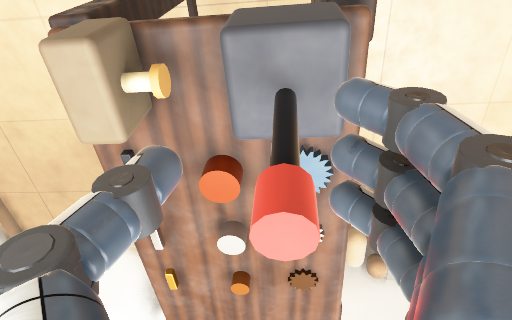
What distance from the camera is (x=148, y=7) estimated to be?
24.01 inches

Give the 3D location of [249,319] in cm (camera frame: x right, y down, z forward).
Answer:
(-1.5, 35.6, 74.5)

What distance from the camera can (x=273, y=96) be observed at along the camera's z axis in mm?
329

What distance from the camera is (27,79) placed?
54.69 inches

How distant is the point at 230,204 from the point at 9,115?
1451mm

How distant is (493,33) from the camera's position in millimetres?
1154

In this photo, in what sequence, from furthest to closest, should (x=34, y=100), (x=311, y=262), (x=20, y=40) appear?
(x=34, y=100)
(x=20, y=40)
(x=311, y=262)

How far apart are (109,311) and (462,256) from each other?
2.428 feet

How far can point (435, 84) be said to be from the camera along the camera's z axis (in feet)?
4.17

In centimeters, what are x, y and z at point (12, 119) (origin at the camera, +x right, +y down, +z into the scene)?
(-110.2, -18.3, 150.9)

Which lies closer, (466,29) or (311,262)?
(311,262)

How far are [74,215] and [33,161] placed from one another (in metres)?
1.86

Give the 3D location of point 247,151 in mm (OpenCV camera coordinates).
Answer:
(-12, -12, 489)

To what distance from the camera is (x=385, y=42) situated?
1198 mm

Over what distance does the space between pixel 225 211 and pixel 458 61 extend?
1119 millimetres

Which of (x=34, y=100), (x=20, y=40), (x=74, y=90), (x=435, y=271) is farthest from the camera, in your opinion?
(x=34, y=100)

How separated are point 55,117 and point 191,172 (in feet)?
4.16

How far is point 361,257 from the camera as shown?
1.44 m

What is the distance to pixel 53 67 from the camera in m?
0.33

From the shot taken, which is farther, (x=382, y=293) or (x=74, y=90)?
(x=382, y=293)

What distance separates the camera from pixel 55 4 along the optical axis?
1210 mm

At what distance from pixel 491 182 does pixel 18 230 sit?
7.761 feet

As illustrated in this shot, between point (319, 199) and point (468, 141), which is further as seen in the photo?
point (319, 199)
